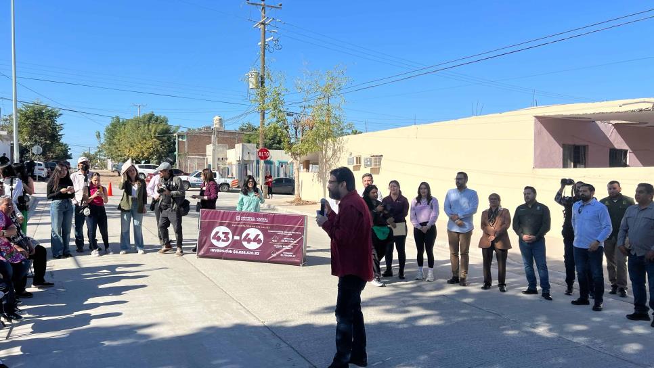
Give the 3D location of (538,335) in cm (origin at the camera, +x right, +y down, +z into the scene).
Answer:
(242, 173, 578)

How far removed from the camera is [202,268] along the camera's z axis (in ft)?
30.0

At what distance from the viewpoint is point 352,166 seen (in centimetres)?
2344

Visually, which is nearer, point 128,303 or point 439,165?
point 128,303

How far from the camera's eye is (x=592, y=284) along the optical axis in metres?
7.50

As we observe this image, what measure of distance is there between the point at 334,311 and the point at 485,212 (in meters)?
3.26

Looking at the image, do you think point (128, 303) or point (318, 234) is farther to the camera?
point (318, 234)

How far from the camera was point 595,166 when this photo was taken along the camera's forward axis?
16062 mm

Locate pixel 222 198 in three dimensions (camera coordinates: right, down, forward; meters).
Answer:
(-5.96, 0.83, 28.84)

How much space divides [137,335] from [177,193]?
4.96m

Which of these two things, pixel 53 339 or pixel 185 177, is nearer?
pixel 53 339

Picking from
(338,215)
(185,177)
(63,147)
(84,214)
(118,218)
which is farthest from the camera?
(63,147)

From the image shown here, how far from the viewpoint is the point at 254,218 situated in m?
9.85

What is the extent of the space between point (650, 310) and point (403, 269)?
3798mm

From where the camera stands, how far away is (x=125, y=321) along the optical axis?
19.6 feet

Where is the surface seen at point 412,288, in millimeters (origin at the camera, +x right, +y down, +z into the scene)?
(1362, 1664, 8055)

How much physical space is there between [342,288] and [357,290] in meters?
0.14

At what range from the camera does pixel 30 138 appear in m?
48.2

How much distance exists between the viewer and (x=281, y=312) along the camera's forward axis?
649 cm

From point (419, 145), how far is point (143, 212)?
11620 mm

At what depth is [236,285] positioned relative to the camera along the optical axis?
7.91 meters

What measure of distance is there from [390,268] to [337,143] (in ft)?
53.1

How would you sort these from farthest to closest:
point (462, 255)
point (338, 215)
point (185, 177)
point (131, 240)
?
point (185, 177), point (131, 240), point (462, 255), point (338, 215)
